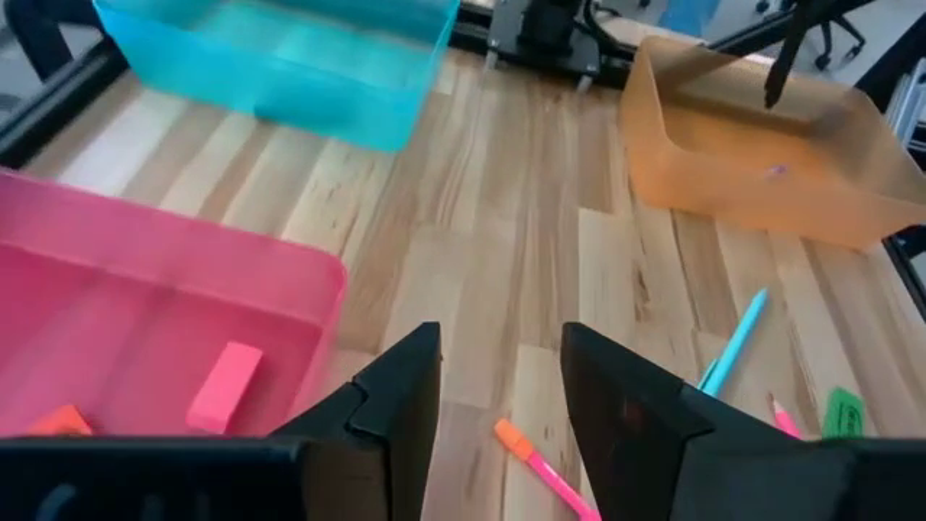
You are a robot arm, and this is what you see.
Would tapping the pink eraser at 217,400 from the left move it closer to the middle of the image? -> Yes
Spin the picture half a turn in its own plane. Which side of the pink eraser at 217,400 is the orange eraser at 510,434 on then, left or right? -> Left
